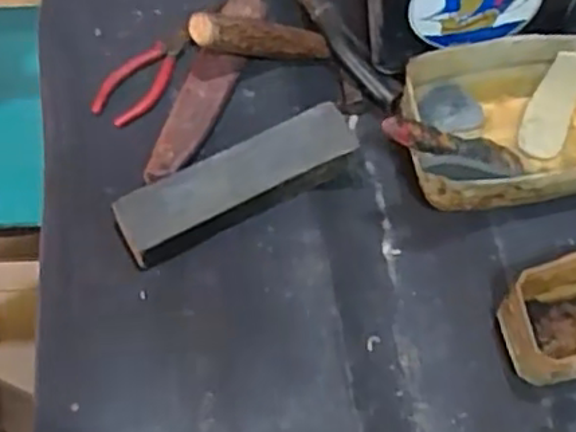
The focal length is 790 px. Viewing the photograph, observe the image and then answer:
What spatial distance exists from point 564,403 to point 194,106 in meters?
0.38

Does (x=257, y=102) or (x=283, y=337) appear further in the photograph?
(x=257, y=102)

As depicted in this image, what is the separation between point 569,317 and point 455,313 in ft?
0.30

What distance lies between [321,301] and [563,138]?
244 mm

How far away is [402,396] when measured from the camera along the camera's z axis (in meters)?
0.61

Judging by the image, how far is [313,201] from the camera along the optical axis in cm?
65.2

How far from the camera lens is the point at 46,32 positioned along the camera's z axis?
729 mm

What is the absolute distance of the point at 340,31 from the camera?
29.44 inches

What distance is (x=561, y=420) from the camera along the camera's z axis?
558 millimetres

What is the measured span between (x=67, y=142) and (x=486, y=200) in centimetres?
34.6

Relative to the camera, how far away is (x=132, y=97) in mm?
690

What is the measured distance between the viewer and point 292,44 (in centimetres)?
68.8

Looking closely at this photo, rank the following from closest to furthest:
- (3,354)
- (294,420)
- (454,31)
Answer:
(294,420)
(454,31)
(3,354)

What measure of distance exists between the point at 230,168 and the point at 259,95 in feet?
0.38

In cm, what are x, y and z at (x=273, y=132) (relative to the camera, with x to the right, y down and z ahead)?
(-1.2, -6.7, 63.3)

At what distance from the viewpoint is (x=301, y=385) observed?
571mm

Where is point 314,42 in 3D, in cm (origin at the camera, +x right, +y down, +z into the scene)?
(2.4, -15.7, 71.1)

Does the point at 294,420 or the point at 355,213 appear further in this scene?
the point at 355,213

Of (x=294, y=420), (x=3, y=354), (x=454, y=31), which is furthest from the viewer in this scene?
(x=3, y=354)

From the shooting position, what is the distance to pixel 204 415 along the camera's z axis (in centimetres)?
57.0

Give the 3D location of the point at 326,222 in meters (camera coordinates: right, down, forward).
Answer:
(0.032, 0.005, 0.650)

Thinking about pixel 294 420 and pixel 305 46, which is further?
pixel 305 46

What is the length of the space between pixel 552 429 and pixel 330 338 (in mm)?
171
